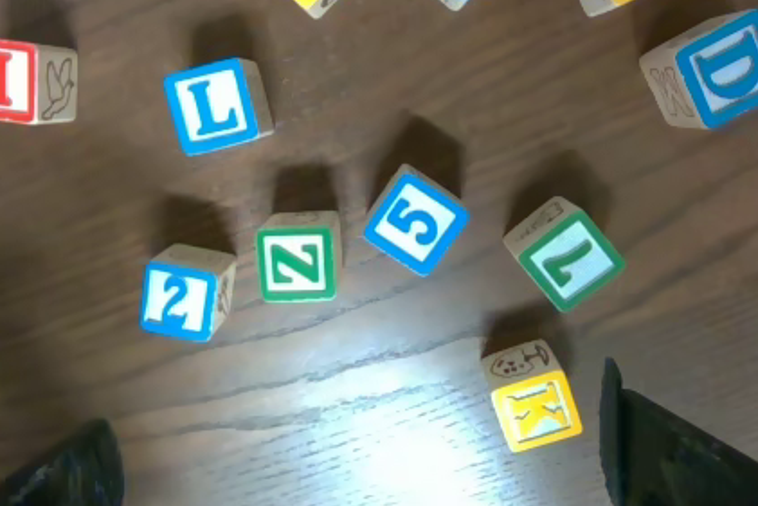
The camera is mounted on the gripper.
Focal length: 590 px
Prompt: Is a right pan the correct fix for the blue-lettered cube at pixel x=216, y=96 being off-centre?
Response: no

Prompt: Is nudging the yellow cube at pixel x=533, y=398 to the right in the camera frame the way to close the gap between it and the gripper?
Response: no

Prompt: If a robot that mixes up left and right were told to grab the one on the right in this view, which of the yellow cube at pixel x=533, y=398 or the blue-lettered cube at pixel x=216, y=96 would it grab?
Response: the blue-lettered cube

